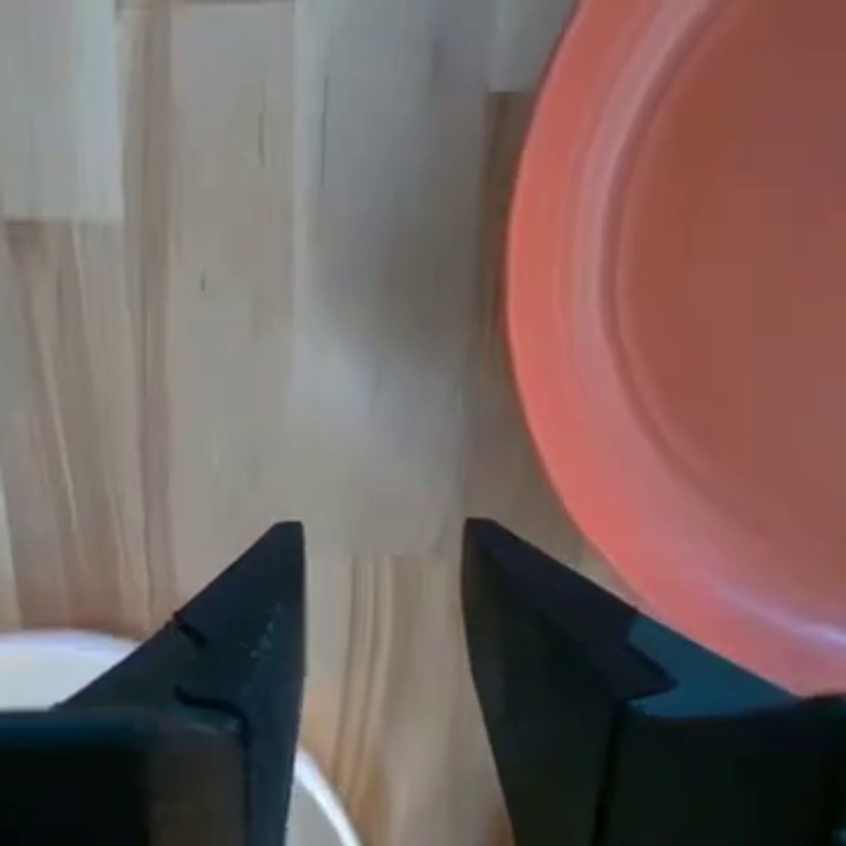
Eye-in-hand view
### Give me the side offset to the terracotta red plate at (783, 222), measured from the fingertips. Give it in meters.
0.092 m to the right

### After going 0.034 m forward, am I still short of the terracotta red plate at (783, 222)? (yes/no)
yes

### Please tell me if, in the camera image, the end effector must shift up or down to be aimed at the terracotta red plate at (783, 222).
up

